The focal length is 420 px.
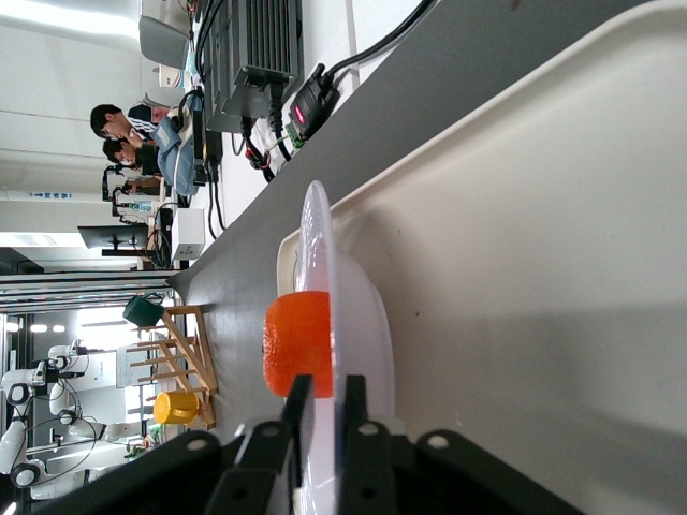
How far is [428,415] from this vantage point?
0.218 m

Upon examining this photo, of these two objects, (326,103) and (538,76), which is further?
(326,103)

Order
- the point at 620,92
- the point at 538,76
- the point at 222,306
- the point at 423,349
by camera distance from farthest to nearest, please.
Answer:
1. the point at 222,306
2. the point at 423,349
3. the point at 538,76
4. the point at 620,92

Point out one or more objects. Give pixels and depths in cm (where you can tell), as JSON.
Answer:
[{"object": "orange", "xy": [295, 344], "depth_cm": 21.2}, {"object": "tray", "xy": [515, 299], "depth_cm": 17.0}, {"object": "plate", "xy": [322, 247]}]

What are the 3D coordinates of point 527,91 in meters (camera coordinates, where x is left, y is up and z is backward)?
(-0.071, 0.066, -0.162)

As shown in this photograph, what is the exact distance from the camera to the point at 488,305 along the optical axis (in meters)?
0.182

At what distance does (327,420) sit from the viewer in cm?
23.3

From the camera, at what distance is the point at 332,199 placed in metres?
0.327

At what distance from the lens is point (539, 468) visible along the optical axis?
16.0 cm

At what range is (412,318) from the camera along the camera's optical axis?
0.231 metres

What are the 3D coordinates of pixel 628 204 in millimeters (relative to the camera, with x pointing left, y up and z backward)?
(-90, 17, -132)

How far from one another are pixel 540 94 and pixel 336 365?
129 mm

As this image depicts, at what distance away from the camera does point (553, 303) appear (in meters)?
0.155

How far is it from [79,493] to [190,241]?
98.2 centimetres

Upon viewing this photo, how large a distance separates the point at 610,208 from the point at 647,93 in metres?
0.036

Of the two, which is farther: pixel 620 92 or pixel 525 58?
pixel 525 58

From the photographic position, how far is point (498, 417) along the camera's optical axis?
0.582 feet

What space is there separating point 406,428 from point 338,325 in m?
0.107
